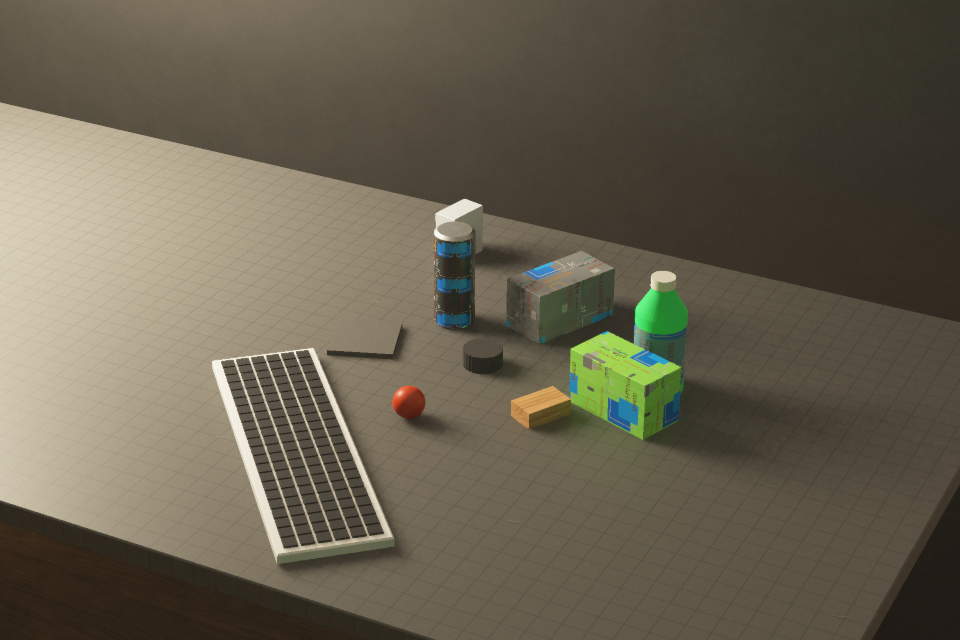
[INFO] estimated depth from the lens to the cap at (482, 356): 2.66 m
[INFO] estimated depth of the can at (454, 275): 2.72 m
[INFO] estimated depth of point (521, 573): 2.29 m
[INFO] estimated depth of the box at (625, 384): 2.52 m
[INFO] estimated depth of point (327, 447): 2.48 m
